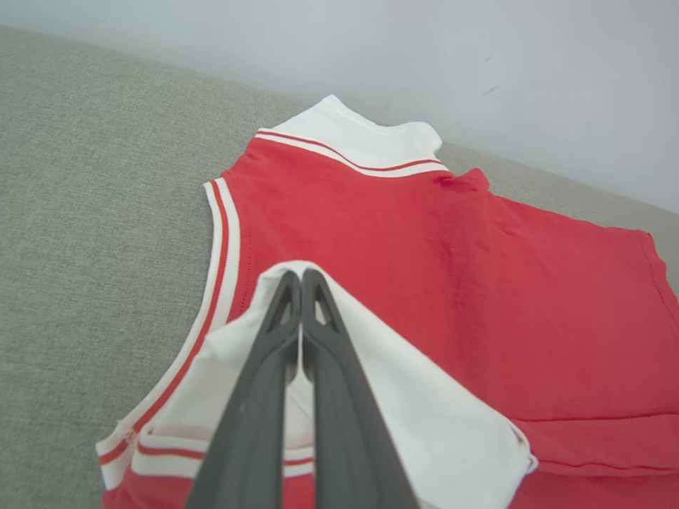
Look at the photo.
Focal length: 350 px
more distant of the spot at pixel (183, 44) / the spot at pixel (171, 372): the spot at pixel (183, 44)
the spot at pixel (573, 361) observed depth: 24.2cm
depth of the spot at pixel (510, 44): 42.3cm
